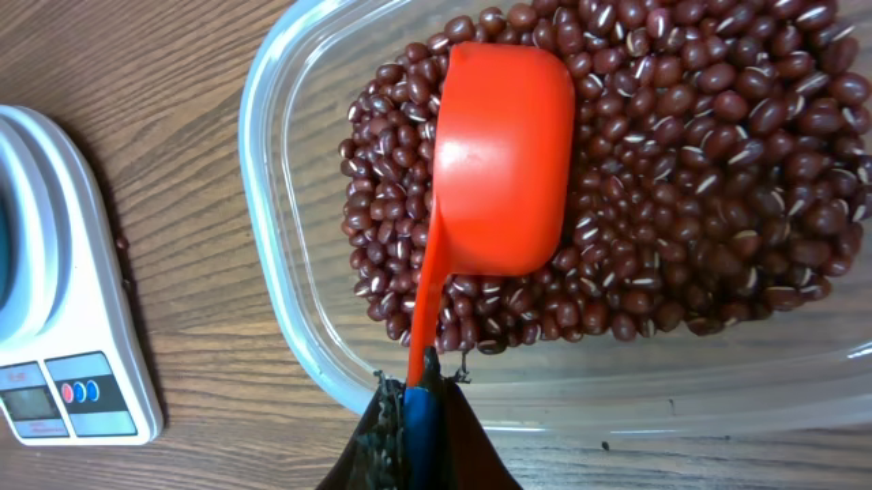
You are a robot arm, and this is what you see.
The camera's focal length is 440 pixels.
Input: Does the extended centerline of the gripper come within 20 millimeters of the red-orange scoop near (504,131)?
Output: no
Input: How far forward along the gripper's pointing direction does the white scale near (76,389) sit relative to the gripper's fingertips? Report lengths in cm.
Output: 13.6 centimeters in the pointing direction.
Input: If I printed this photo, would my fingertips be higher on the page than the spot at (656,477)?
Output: Yes.
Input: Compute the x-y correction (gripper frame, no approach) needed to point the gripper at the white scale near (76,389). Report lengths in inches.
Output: To center the white scale near (76,389) on the tool axis, the gripper moves 8.7 inches left and 4.9 inches down.
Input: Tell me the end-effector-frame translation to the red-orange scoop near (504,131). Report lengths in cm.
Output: Shift 1.6 centimeters right, 5.3 centimeters up and 2.8 centimeters forward.
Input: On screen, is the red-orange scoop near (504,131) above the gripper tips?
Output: Yes.
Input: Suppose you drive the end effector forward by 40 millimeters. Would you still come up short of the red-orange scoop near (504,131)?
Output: no
